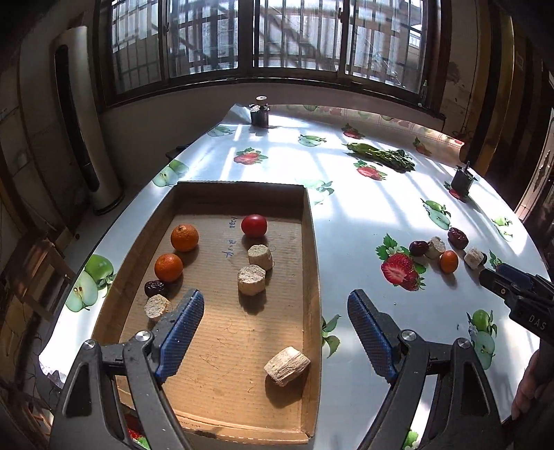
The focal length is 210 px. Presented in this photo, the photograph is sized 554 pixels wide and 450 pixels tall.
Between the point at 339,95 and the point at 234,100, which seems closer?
the point at 339,95

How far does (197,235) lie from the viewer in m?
0.250

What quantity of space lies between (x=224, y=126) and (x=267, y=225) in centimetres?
45.8

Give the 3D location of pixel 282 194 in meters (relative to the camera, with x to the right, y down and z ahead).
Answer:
(0.009, -0.056, 0.304)

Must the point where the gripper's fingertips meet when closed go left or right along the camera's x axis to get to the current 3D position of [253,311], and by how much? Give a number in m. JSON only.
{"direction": "left", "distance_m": 0.022}

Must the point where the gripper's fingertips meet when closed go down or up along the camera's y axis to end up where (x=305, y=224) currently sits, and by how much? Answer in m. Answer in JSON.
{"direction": "up", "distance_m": 0.046}

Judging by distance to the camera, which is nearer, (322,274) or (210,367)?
(210,367)

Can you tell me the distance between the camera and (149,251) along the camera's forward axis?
241 mm

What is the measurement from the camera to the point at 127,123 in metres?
1.239

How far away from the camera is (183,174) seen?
1.252ft

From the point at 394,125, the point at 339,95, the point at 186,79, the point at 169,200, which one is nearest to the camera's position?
the point at 169,200

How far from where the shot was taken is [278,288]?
222 millimetres

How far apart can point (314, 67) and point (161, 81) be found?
1.128m

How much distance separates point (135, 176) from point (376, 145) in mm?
1931

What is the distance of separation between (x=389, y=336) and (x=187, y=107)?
5.158ft

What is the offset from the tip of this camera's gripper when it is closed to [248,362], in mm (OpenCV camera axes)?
(-24, 81, 33)

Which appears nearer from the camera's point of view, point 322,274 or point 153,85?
point 322,274

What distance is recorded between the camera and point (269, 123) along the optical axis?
0.635 m

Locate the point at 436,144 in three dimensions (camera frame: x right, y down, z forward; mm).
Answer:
(582, -323, 560)

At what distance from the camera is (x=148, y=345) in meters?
0.063

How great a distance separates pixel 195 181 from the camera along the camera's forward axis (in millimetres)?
300

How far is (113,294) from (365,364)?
0.265 meters

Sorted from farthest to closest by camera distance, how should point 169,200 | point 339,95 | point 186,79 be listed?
point 186,79 → point 339,95 → point 169,200

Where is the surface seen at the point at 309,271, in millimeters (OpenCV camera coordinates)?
(35, 40, 220)

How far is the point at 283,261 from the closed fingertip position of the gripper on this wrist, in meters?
0.117

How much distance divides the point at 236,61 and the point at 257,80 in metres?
0.284

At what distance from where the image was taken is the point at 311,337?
167 mm
